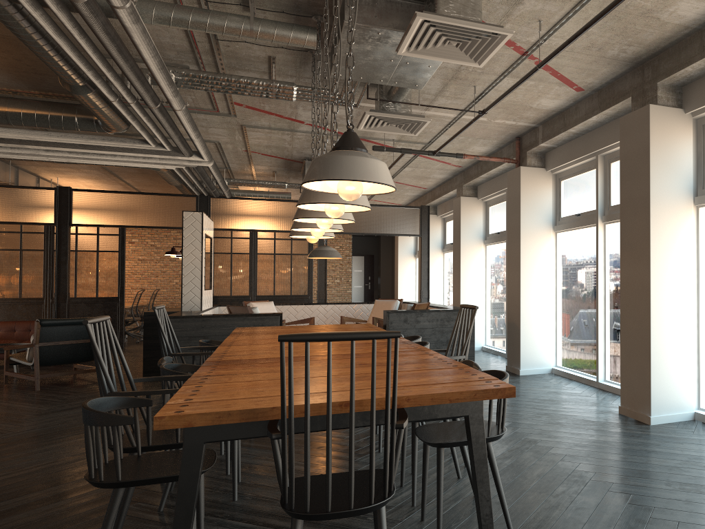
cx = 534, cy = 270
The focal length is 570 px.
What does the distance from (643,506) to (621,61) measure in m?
3.65

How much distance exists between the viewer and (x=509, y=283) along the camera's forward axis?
766 cm

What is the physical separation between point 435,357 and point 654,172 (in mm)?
2664

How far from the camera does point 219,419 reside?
1750 mm

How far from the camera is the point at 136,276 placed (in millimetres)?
13645

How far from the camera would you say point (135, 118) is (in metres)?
5.47

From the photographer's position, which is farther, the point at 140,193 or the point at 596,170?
the point at 140,193

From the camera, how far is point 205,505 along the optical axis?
3.04 meters

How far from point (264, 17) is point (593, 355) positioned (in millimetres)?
4627

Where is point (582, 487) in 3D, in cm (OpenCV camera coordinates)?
(28, 125, 330)

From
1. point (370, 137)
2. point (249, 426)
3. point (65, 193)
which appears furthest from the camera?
point (65, 193)

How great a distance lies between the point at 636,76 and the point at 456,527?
13.2ft

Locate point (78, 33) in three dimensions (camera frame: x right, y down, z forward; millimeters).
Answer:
(-2821, -1462, 3537)

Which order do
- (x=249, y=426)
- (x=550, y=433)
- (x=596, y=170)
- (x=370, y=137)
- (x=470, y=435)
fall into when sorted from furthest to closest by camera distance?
(x=370, y=137) → (x=596, y=170) → (x=550, y=433) → (x=470, y=435) → (x=249, y=426)

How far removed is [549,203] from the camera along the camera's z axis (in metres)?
7.50

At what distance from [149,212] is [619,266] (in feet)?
27.3

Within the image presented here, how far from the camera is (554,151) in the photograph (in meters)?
7.28

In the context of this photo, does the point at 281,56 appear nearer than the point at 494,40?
No

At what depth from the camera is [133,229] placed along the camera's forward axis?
13.6 m

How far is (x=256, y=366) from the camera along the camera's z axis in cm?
271

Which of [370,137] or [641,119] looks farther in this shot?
[370,137]

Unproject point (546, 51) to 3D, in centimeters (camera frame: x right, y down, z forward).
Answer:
(10, -182, 476)

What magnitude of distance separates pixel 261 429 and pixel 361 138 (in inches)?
242
